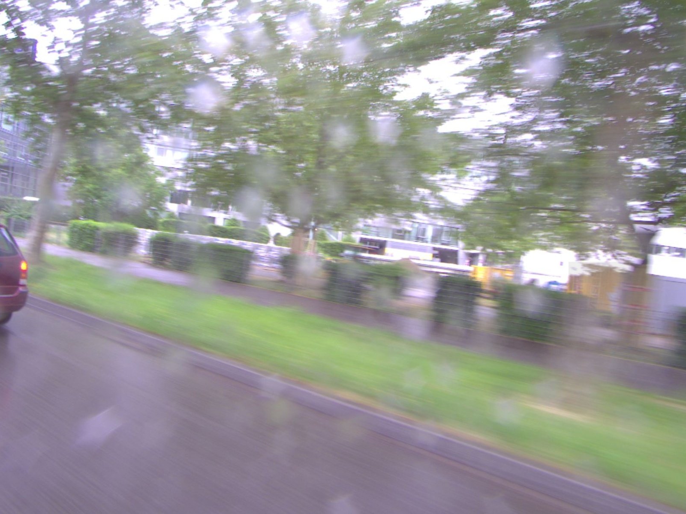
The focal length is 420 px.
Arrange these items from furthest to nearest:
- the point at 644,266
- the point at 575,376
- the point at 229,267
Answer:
the point at 229,267 → the point at 644,266 → the point at 575,376

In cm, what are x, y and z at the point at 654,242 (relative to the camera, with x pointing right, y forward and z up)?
(989, 1310, 44)

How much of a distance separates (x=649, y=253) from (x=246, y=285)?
1481cm

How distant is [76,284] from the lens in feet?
29.7

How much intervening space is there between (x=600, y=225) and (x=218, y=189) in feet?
60.8

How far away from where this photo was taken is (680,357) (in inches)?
392

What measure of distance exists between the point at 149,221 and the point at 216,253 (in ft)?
84.9

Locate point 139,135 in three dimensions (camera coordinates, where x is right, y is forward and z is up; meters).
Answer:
(-8.47, 18.08, 4.83)

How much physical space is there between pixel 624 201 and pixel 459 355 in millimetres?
4146

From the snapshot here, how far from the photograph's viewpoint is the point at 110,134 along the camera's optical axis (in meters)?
18.6

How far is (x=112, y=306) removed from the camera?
762 centimetres

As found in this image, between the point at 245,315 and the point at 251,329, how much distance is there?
6.39 ft

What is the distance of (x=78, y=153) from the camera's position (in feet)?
60.3

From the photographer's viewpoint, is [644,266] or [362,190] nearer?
[644,266]

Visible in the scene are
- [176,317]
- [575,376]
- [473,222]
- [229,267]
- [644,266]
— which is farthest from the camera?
[229,267]

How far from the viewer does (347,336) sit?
9.08 metres

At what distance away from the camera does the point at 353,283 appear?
51.6 ft

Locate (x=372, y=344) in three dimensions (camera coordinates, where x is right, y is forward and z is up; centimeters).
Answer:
(55, 779, -157)

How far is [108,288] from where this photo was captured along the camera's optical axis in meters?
9.85

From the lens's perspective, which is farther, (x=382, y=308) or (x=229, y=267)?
(x=229, y=267)

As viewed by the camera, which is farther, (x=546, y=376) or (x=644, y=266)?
(x=644, y=266)

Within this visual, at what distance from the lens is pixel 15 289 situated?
17.7 ft

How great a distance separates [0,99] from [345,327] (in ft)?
55.4
